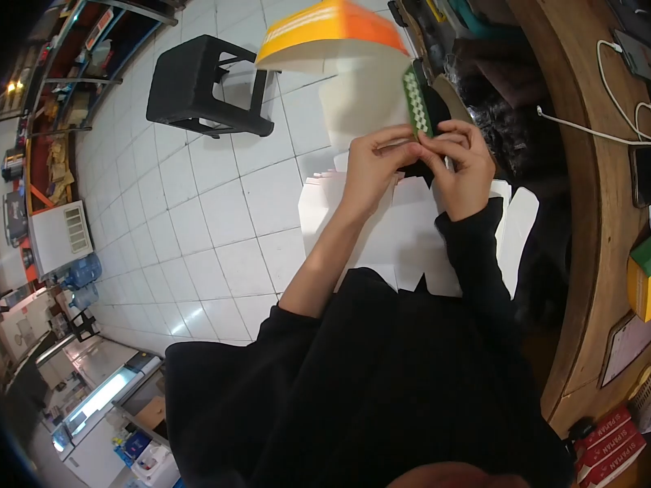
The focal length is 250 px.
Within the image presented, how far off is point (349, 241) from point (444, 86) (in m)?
0.512

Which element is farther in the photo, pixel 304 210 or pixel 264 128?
pixel 264 128

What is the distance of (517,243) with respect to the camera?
0.253m

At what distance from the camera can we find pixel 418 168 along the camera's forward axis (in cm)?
28.7

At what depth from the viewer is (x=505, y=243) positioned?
0.264 metres

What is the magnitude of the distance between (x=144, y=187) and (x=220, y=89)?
86.4 centimetres

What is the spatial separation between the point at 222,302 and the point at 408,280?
4.204ft

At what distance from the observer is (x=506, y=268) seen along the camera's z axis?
10.75 inches

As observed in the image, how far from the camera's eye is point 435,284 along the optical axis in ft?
1.126

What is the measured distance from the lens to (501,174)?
19.22 inches

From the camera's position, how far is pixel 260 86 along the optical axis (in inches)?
32.22

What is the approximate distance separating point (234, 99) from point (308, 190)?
974 millimetres

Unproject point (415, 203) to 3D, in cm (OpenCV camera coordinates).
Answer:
(11.8, -5.4, 31.0)

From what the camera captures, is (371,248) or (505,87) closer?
(371,248)

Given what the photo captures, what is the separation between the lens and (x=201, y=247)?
1303 mm

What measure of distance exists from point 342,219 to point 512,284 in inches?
10.06

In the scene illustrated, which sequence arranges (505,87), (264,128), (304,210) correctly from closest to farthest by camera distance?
(304,210)
(505,87)
(264,128)

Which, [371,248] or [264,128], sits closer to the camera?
[371,248]

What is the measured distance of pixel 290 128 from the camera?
3.228 feet

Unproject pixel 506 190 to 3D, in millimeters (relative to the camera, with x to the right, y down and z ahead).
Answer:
(214, -66, 235)

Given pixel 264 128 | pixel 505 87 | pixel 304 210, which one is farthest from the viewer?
pixel 264 128

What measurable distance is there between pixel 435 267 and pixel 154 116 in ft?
3.066

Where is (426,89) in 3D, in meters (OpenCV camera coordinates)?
(0.339, -0.544, 0.695)
